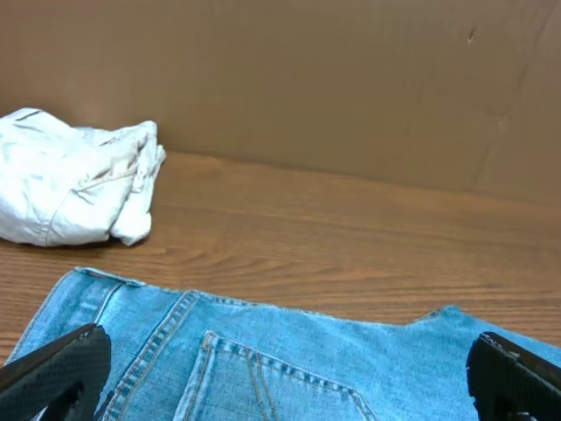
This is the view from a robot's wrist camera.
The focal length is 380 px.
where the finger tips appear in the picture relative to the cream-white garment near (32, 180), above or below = below
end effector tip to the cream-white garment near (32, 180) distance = 37.1 cm
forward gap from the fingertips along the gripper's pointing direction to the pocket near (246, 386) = 10.6 cm
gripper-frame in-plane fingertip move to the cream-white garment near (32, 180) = left by 25.2 cm, then down by 6.0 cm
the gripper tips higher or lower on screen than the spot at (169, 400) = higher
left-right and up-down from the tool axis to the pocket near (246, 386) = left by 3.2 cm, then down by 14.5 cm
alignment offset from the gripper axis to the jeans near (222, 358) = left by 5.1 cm, then down by 14.2 cm
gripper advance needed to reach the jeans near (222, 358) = 12.7 cm
